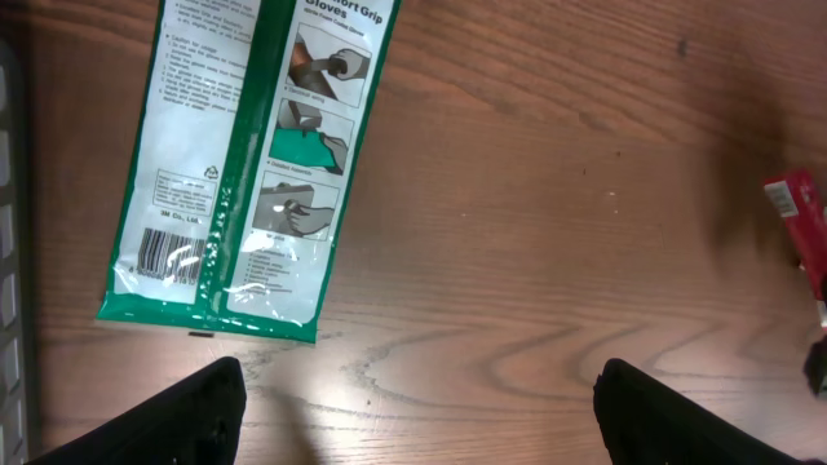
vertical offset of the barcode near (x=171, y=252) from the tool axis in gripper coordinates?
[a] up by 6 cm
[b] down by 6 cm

b

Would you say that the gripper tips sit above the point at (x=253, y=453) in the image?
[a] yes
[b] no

a

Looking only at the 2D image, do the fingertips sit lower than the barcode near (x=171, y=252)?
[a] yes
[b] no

a

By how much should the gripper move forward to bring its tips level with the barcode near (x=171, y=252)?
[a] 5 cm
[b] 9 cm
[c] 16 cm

c

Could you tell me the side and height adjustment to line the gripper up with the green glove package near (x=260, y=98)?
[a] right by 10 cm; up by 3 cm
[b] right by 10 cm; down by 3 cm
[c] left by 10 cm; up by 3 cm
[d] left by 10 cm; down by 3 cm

c

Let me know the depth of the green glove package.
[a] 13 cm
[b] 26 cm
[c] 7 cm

b

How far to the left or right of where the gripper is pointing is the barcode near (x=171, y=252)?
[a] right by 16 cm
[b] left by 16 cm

b

